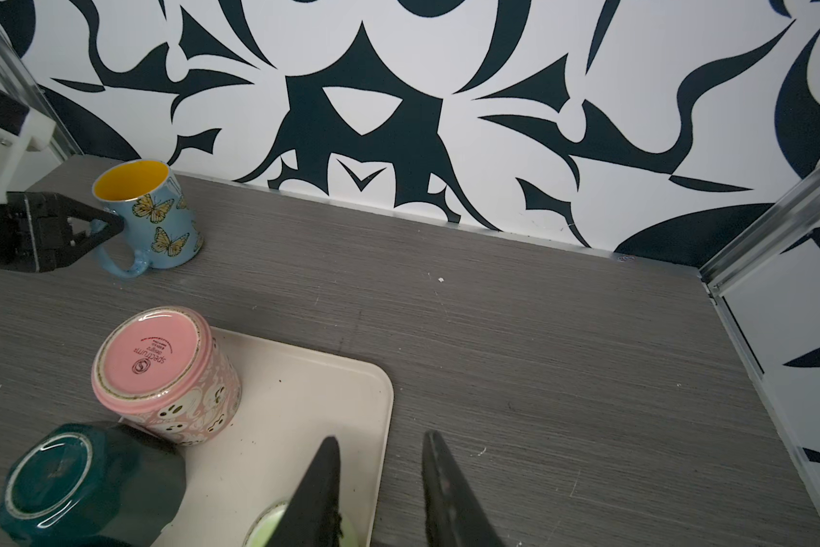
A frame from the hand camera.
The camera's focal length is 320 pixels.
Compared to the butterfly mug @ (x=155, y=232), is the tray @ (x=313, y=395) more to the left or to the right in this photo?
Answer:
right
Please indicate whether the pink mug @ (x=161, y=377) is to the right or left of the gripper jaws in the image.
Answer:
left
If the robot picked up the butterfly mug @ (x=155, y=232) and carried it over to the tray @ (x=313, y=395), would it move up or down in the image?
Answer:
down
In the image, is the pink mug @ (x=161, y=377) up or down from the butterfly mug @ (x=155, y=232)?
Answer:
down
